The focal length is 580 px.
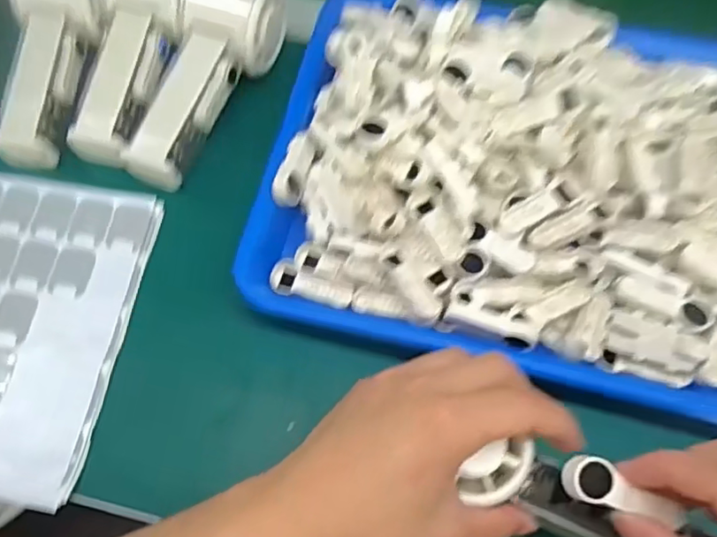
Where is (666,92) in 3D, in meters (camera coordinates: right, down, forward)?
(0.184, -0.104, 0.401)

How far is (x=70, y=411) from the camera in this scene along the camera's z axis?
313 mm

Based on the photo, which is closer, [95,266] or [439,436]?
[439,436]

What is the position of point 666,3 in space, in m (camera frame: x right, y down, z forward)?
(0.335, -0.288, 0.745)

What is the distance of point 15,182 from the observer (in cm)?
37.7

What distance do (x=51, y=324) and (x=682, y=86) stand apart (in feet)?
1.377

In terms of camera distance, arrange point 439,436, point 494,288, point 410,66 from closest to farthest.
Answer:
point 439,436 → point 494,288 → point 410,66

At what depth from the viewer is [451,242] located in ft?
1.157

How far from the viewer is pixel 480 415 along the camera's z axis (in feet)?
0.801

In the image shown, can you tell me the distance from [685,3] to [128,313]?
70.4cm

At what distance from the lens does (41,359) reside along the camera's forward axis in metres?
0.326

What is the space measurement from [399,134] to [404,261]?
0.261 feet

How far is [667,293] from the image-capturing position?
0.353m

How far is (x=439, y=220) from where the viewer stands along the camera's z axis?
0.360 metres

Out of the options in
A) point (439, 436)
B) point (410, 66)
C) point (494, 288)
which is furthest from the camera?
point (410, 66)

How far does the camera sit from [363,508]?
0.229 metres

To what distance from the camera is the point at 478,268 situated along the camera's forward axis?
13.73 inches

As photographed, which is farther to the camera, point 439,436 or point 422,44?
point 422,44

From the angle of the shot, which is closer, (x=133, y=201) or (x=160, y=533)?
(x=160, y=533)

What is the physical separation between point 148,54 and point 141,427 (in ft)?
0.816

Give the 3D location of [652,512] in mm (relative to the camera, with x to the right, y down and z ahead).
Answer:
(121, 104, 251)

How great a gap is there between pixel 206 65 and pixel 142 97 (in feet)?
0.163

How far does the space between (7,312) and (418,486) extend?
272mm
